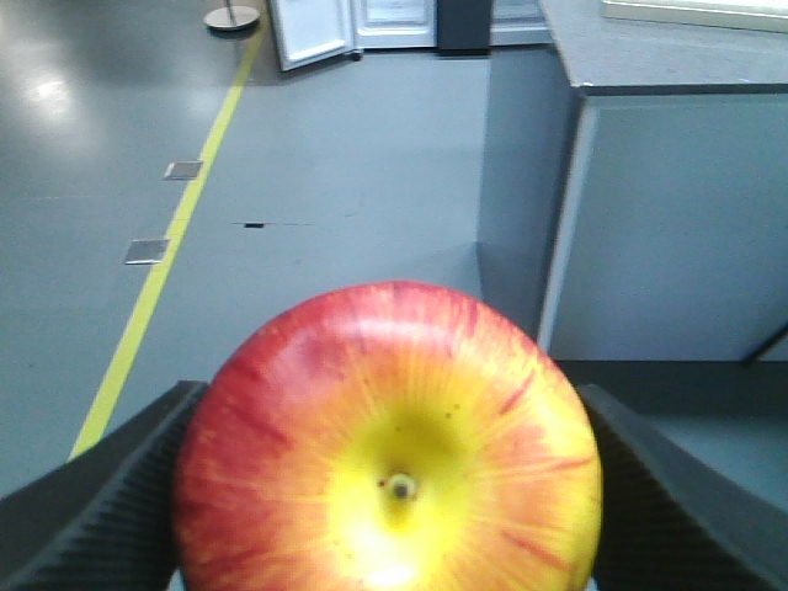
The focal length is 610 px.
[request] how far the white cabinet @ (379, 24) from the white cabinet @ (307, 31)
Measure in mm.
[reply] 396 mm
